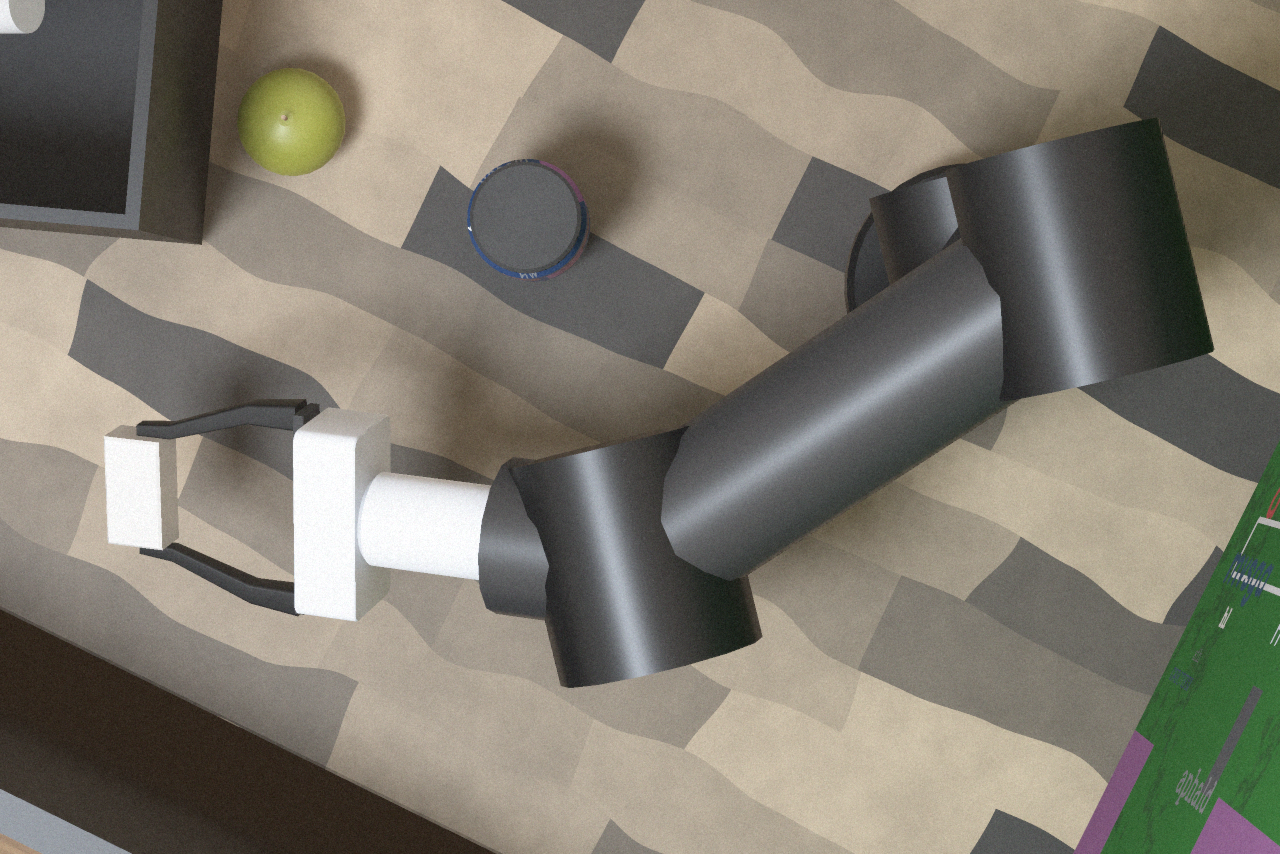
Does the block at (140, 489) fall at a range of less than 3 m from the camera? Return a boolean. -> true
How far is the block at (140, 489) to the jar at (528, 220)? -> 0.25 m
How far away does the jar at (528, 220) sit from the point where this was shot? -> 1.72 m
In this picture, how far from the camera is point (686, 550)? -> 1.57 m
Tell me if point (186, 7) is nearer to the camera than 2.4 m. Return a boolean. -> true
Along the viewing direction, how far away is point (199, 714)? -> 2.07 m
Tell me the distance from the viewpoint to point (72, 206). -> 1.83 m
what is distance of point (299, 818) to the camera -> 1.90 m
